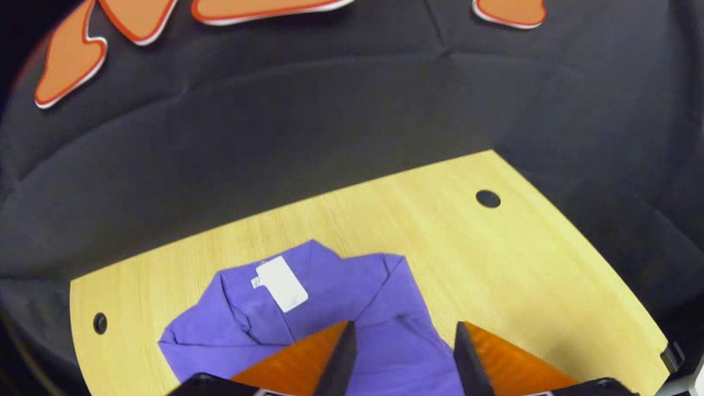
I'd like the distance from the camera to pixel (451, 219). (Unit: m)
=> Around 0.483 m.
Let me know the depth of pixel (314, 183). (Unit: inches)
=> Around 19.7 in.
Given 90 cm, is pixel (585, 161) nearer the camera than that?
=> yes
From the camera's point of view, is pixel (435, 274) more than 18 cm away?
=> yes
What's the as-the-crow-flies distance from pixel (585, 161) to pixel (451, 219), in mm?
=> Around 416 mm, point to point.
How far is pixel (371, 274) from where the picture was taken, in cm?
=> Approximately 40.9 cm.
